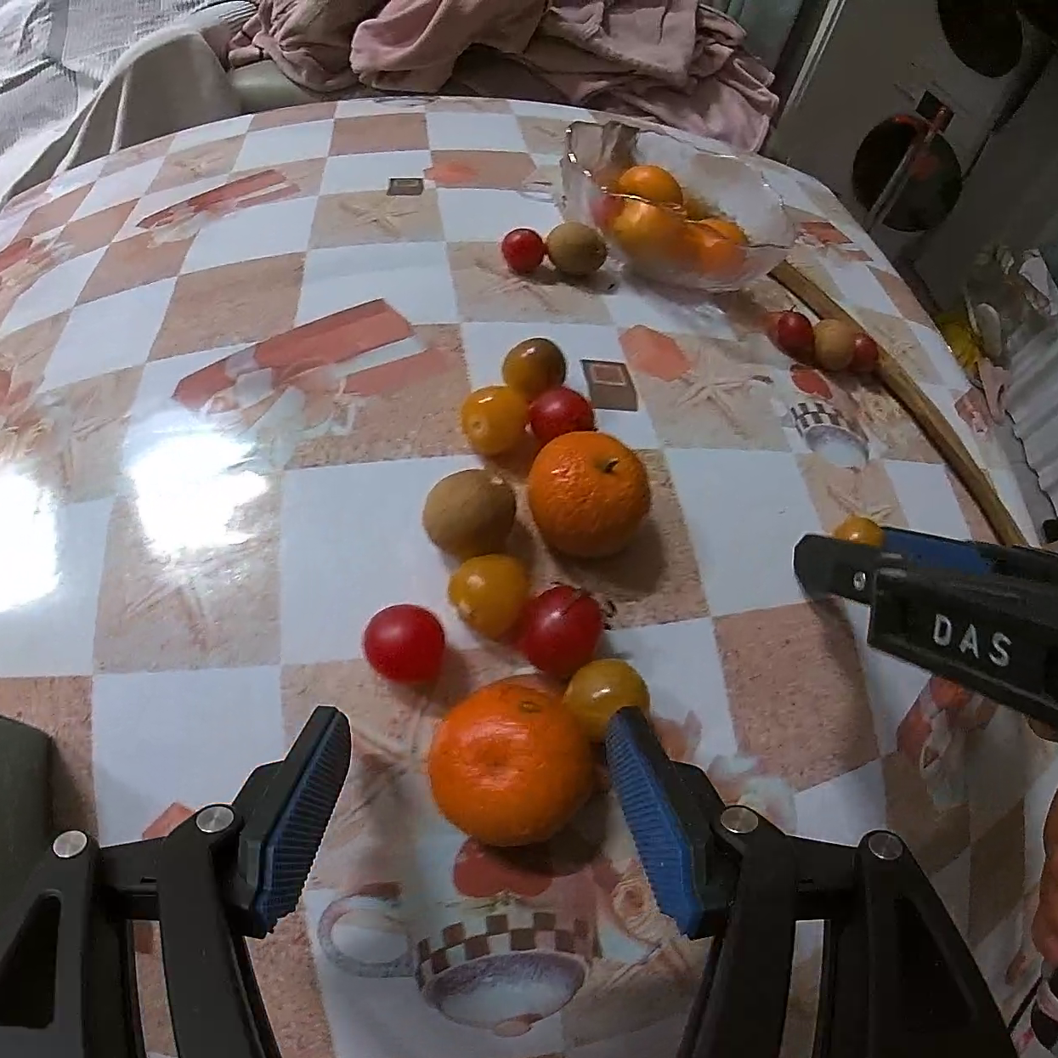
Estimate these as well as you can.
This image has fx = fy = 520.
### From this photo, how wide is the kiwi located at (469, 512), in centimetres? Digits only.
2.5

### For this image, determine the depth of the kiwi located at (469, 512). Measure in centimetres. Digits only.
13.7

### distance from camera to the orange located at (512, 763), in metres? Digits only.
0.108

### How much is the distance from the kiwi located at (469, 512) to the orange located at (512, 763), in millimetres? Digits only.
65

